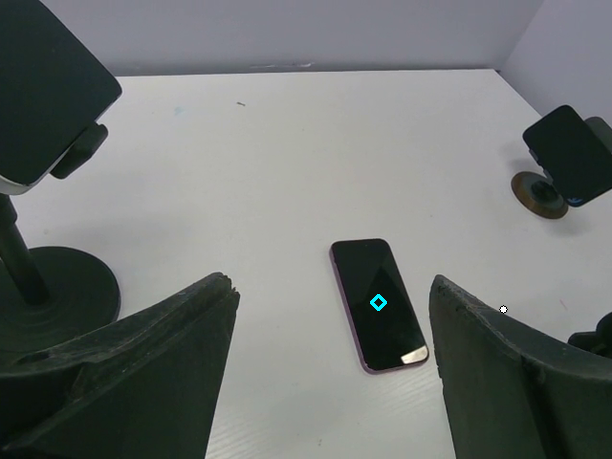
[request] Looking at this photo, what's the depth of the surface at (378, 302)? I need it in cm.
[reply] 42
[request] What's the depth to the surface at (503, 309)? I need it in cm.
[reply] 46
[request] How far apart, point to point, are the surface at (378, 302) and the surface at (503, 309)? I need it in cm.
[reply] 16
